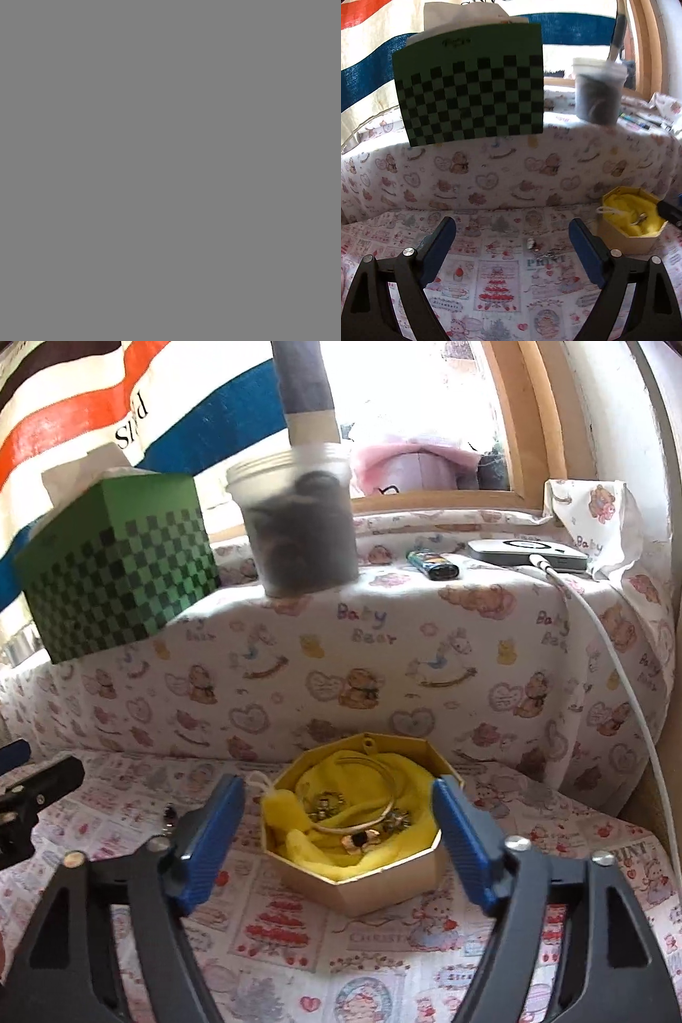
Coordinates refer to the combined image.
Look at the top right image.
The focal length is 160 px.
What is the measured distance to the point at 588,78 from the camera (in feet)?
0.621

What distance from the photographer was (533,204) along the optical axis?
274 mm

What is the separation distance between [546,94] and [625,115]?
171 mm

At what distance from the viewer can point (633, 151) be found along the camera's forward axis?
0.694 feet

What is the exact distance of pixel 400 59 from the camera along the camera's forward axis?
11.8cm

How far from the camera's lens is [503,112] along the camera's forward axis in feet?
0.554

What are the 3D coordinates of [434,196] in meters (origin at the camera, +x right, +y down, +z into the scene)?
(-0.133, 0.045, 0.256)

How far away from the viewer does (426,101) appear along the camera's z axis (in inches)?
6.05

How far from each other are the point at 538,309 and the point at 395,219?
29.5cm

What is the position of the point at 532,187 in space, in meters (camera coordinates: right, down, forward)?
(0.033, 0.027, 0.254)

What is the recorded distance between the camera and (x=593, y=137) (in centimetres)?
20.8

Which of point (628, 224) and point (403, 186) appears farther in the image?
point (403, 186)

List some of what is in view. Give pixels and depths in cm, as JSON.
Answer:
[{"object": "green checkered box", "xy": [469, 92], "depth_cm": 15.3}]

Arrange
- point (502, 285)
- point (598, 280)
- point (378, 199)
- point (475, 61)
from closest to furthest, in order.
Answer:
point (598, 280)
point (475, 61)
point (502, 285)
point (378, 199)

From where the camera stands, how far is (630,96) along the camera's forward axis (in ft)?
0.982

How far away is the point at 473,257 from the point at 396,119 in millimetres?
325

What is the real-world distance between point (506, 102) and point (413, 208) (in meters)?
0.265

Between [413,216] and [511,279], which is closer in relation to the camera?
[511,279]
